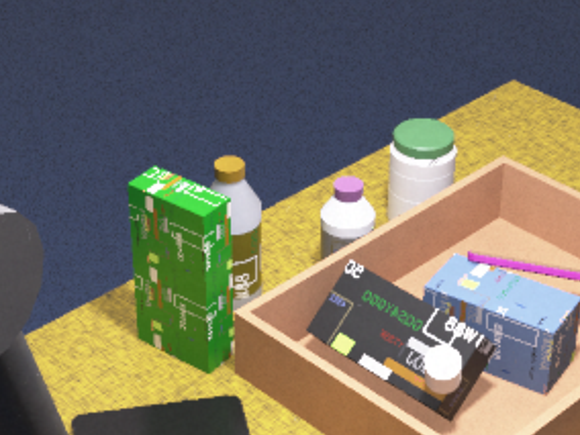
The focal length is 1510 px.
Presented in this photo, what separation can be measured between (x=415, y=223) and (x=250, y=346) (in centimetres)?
24.7

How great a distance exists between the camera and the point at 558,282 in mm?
1580

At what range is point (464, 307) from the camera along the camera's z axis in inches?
56.39

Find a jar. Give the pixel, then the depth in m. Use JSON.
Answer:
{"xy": [419, 164], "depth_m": 1.602}

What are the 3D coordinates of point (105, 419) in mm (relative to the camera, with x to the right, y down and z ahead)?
(-171, 187, 1394)

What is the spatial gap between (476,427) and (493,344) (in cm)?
7.8

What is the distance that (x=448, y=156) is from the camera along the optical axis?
1.611 metres

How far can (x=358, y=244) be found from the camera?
151.2cm

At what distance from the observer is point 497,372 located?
4.756 feet

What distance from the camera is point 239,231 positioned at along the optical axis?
1.490 meters

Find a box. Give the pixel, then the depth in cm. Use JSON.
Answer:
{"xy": [511, 319], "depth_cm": 140.8}

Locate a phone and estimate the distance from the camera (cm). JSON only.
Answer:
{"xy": [544, 268], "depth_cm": 146.3}

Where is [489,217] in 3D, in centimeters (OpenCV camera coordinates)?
(21.9, 0.0, 166.4)

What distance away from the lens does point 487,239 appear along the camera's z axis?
64.73 inches

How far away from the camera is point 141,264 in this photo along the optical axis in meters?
1.444
